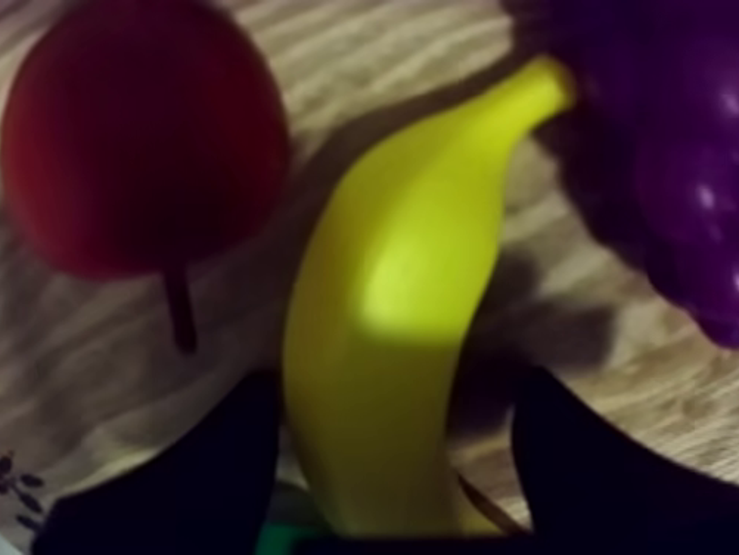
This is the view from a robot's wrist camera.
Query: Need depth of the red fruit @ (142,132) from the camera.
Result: ~7.2 cm.
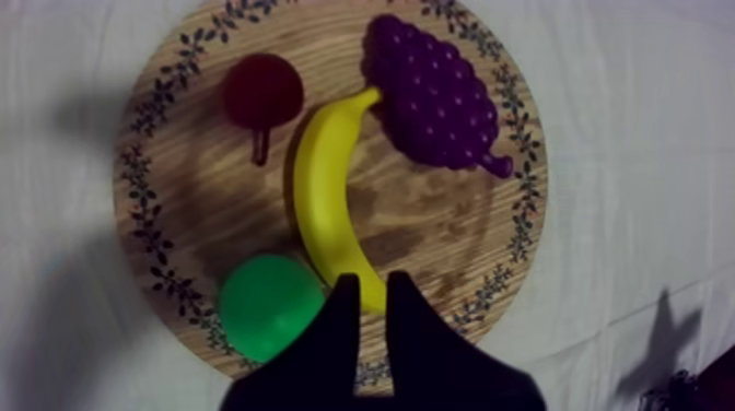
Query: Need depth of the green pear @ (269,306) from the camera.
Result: ~23.3 cm.
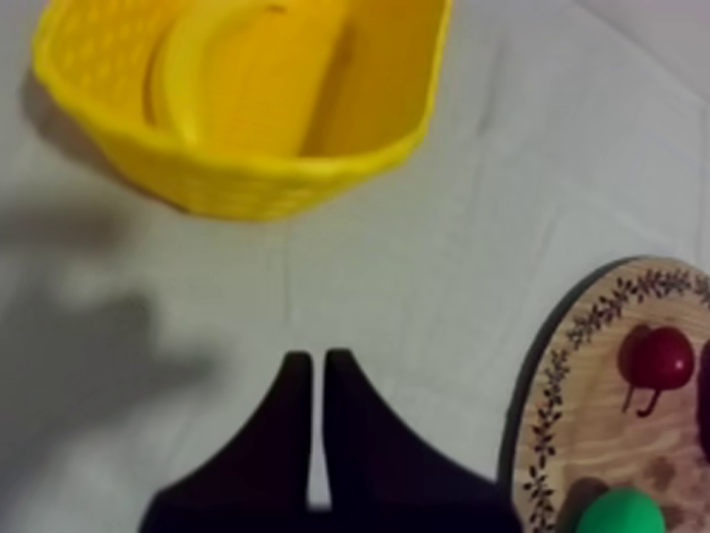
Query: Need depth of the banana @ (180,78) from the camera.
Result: ~32.3 cm.
